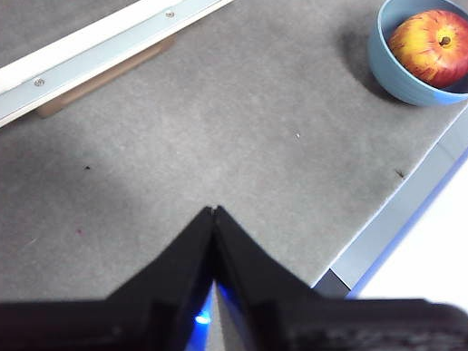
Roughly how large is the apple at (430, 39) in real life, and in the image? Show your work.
True size ~ 7.4 cm
Endpoints: (409, 18), (466, 74)
Size in pixels = sqrt((466 - 409)**2 + (74 - 18)**2) = 80 px
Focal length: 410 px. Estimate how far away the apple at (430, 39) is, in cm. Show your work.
Depth = focal length * true size / size in pixels = 410 * 7.4 / 80 = 37.9 cm
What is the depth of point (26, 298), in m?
0.28
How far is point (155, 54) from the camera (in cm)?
38.1
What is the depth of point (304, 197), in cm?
35.0
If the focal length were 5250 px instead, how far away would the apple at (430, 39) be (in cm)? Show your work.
Depth = focal length * true size / size in pixels = 5250 * 7.4 / 80 = 485.6 cm
